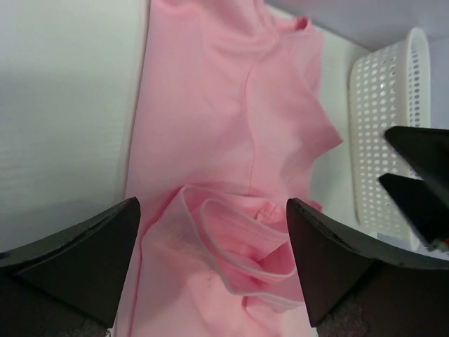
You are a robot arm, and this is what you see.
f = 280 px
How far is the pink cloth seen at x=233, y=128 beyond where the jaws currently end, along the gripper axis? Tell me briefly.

9.6 cm in the pointing direction.

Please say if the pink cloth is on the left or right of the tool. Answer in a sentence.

I'd say right.

